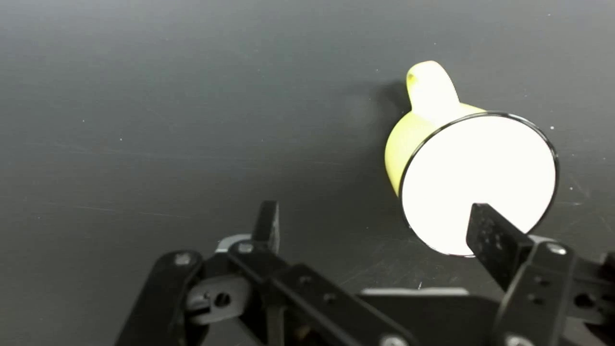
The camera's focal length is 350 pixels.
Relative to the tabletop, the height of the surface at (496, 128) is 0.090 meters.
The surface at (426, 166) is 0.089 meters above the tabletop.
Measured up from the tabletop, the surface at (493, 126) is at 0.090 meters.
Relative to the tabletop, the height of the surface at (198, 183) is 0.000 meters.
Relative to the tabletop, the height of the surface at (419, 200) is 0.091 meters.
